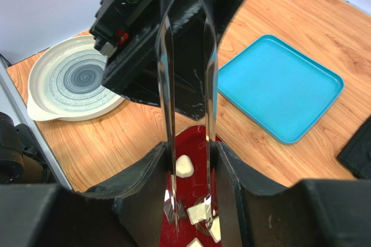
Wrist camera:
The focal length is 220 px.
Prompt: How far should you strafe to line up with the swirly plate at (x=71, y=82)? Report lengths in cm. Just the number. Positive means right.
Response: -21.5

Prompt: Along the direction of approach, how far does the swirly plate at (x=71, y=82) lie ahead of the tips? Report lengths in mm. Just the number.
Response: 228

